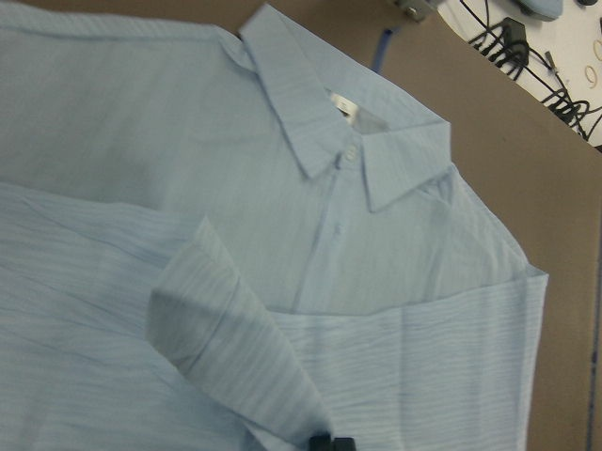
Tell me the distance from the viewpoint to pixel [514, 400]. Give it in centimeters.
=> 40.7cm
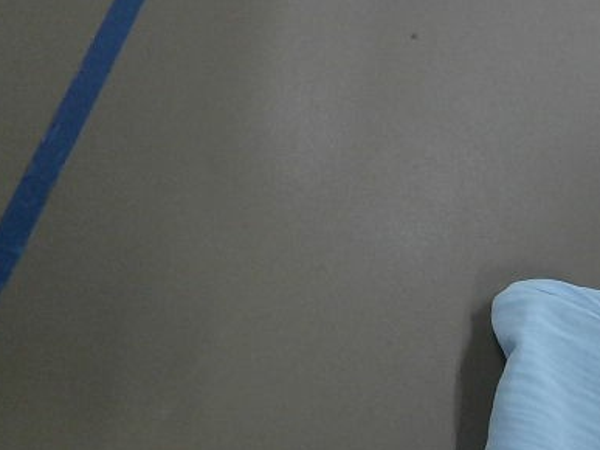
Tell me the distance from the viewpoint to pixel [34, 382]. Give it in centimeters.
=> 23.3cm
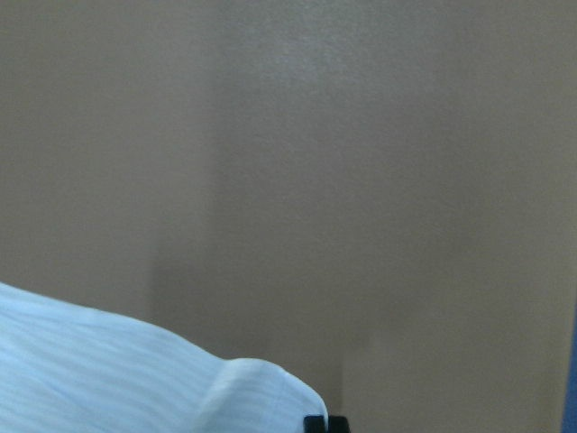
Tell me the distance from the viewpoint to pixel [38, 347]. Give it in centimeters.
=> 16.7cm
